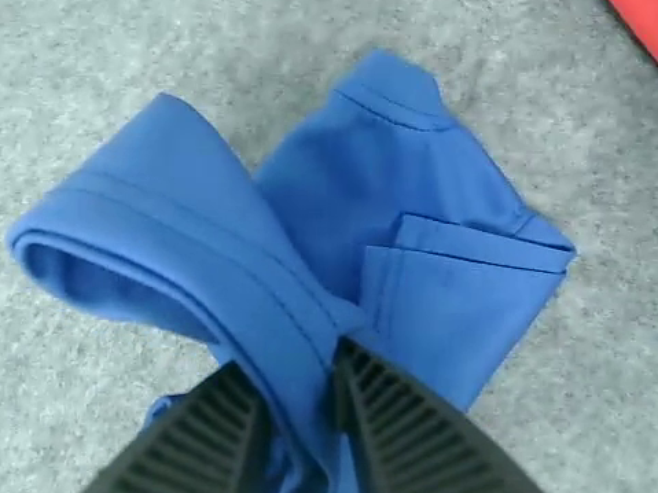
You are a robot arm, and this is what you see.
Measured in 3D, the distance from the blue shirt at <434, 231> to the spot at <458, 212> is 13 mm.
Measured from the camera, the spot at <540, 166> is 281 mm away.
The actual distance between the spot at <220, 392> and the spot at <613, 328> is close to 211 mm.
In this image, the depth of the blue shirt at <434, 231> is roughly 267 mm.
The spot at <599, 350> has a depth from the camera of 266 mm.
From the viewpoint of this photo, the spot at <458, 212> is 268 mm away.
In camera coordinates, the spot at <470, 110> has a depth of 290 mm.
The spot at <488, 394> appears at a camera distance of 271 mm.
